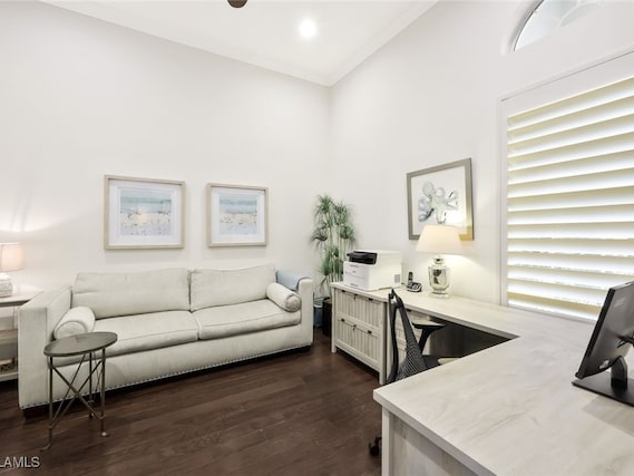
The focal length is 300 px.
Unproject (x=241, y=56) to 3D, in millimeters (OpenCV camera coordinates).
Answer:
(-927, -2225, 3729)

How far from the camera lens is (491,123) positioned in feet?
7.69

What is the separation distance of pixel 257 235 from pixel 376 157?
172 cm

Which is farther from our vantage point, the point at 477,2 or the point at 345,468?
the point at 477,2

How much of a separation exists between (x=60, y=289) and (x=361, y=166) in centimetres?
326

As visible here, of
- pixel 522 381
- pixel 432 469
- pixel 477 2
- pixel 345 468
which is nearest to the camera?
pixel 432 469

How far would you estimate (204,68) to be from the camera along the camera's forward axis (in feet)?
11.7

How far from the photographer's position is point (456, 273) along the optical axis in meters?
2.64

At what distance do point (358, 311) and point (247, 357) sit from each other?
3.72 feet

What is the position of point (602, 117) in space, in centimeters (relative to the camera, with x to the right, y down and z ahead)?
(164, -69, 173)

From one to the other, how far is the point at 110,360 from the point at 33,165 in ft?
6.45

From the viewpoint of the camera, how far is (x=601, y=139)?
1729mm

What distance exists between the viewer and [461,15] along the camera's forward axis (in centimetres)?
255

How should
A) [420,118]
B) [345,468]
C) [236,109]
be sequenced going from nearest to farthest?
[345,468]
[420,118]
[236,109]

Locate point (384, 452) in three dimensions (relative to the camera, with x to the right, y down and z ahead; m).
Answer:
(0.22, 0.69, 0.98)

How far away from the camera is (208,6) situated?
295 cm

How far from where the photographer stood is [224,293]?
326 cm

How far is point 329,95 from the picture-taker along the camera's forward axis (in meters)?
4.39

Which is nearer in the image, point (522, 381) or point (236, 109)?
point (522, 381)

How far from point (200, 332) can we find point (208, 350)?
0.60 ft

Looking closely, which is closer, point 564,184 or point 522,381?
point 522,381

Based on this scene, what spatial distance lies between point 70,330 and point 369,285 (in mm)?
2334

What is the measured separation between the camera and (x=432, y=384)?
106 centimetres
